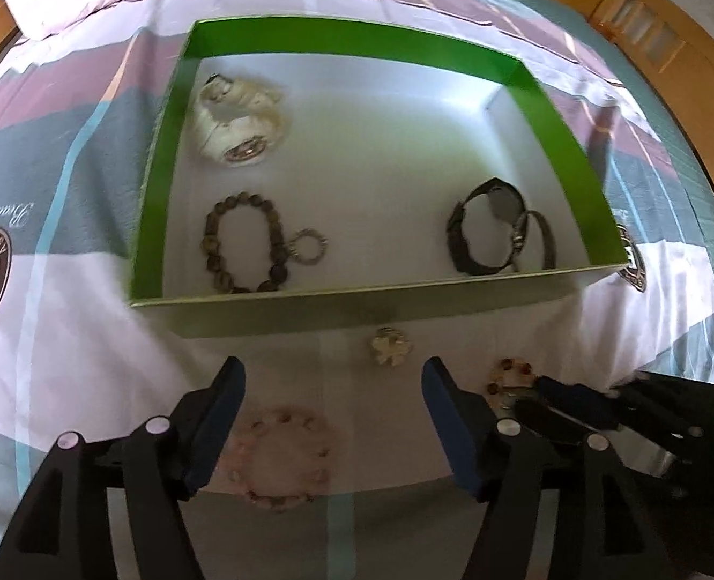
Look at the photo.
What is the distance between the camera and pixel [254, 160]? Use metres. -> 0.198 metres
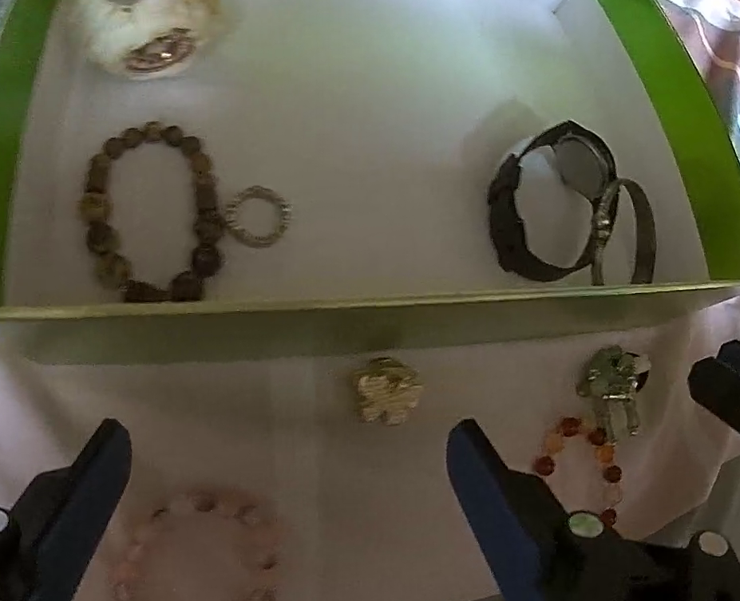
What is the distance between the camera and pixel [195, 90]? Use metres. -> 0.173 metres
